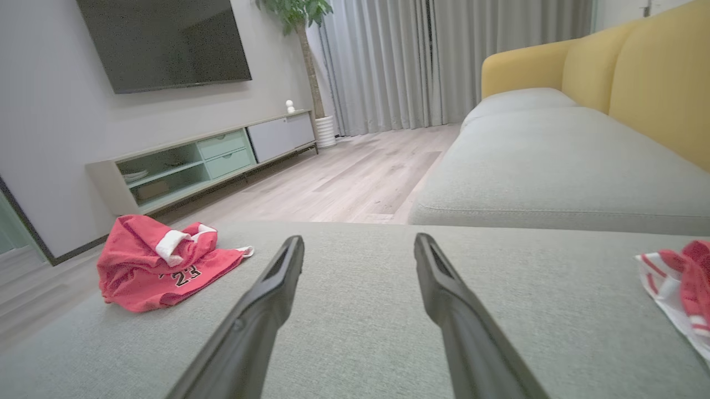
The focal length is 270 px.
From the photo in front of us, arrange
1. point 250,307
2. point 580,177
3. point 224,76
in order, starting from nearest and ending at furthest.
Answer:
point 250,307, point 580,177, point 224,76

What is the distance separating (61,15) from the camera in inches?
56.89

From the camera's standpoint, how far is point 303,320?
0.267 metres

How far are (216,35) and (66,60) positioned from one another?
1107 millimetres

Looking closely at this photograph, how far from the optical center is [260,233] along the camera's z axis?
0.509 m

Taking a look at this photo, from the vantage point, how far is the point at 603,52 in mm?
1153

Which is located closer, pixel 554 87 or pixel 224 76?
pixel 554 87

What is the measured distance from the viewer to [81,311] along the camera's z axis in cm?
38.3

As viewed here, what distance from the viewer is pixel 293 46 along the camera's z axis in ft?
10.399

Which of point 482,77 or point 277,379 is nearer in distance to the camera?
point 277,379

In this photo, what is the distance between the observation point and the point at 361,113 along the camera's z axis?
3.764 meters

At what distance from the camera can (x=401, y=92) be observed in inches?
134.97

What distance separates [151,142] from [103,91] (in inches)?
15.85

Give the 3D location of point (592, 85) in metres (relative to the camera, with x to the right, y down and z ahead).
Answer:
(1.142, -0.660, 1.275)

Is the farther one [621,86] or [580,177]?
[621,86]

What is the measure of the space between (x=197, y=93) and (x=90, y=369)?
8.285 ft

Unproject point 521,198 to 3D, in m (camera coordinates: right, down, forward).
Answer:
(0.305, -0.044, 0.502)

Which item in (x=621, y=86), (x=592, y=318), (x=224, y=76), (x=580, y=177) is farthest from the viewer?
(x=224, y=76)

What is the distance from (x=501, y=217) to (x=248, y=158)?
220.6cm

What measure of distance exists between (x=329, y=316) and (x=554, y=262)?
236 millimetres

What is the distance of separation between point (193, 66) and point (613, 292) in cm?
271.3

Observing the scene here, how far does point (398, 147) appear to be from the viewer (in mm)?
2652

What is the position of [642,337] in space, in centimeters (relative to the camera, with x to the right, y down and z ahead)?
(20.5, 8.2, 18.5)
